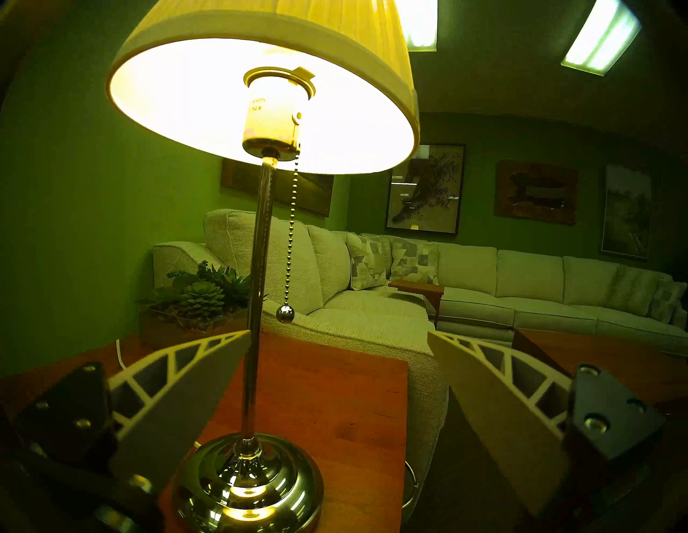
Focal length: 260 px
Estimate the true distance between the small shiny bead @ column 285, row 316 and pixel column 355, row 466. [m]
about 0.23m

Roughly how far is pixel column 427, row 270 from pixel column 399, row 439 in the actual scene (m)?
about 2.14m

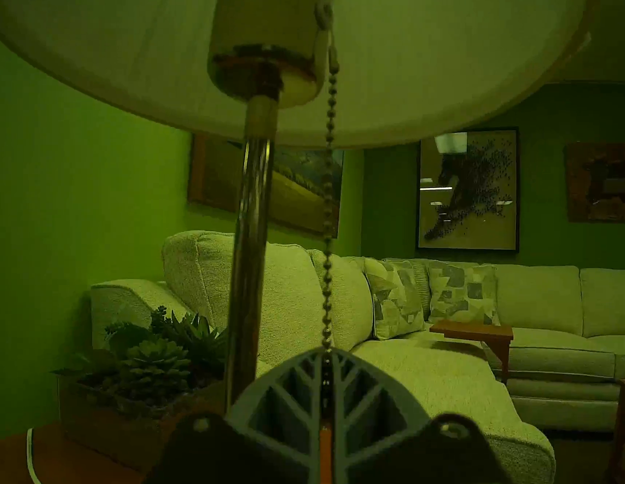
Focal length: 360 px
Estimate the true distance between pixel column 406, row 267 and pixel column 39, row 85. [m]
about 1.87m

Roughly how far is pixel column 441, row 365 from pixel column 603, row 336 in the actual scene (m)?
about 1.51m

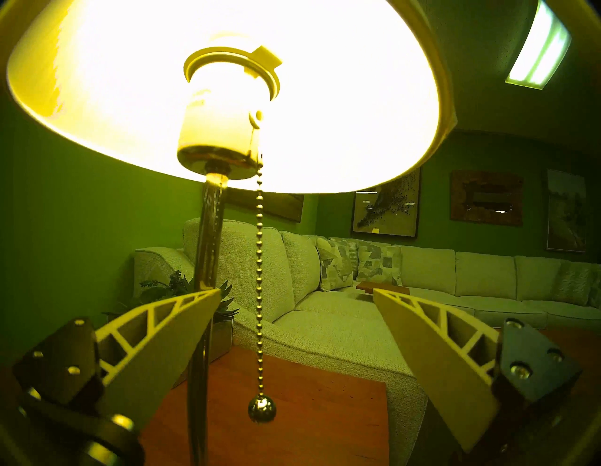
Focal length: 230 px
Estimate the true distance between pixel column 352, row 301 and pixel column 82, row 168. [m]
about 1.51m

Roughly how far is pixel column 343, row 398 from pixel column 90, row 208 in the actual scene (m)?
about 0.85m

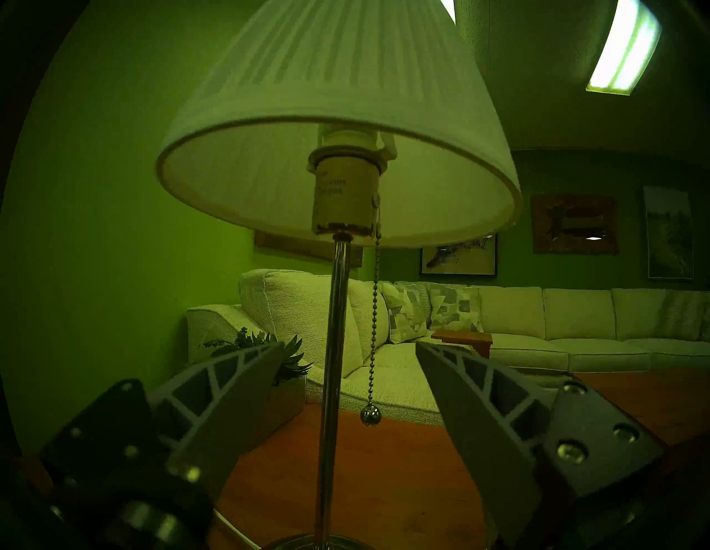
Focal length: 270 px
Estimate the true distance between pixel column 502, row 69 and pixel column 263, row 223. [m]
about 2.40m

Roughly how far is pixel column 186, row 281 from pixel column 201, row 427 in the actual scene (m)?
about 0.93m

